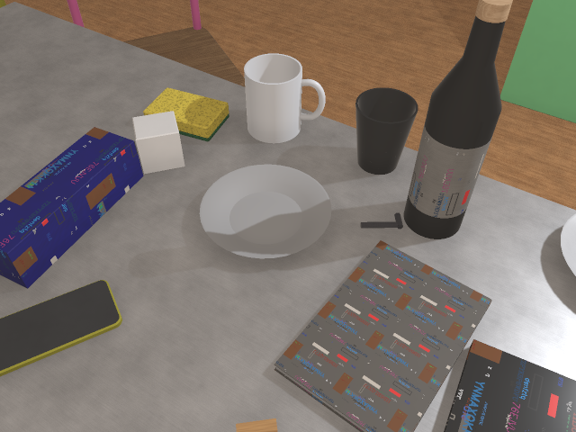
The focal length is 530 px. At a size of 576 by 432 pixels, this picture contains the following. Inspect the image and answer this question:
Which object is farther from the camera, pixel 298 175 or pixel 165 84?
pixel 165 84

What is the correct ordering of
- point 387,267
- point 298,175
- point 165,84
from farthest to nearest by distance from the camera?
point 165,84
point 298,175
point 387,267

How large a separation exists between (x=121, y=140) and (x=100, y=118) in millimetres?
175

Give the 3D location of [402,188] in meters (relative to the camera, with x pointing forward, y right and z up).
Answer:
(0.760, 0.163, 0.039)

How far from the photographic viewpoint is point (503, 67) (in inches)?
100.87

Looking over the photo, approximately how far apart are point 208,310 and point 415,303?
0.24 meters

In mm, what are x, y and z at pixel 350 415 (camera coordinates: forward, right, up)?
(520, 61, -194)

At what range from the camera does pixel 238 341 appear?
0.59 meters

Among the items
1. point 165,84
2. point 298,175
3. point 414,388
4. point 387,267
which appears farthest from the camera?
point 165,84

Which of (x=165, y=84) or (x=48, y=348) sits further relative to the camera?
(x=165, y=84)

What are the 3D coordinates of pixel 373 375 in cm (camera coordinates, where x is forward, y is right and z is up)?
(54.9, 8.8, -16.4)

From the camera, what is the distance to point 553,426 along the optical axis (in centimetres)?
50.9

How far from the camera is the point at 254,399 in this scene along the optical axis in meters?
0.54

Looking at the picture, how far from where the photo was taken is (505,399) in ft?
1.73

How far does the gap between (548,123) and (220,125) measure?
1.87m

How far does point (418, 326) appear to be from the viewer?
1.936ft

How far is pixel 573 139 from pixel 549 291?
1.81 meters

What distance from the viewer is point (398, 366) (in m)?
0.56

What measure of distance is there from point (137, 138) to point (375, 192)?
0.34 m

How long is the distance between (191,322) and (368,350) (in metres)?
0.20

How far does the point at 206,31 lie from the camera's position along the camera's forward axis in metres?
1.84

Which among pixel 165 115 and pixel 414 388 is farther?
pixel 165 115

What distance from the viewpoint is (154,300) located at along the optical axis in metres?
0.63
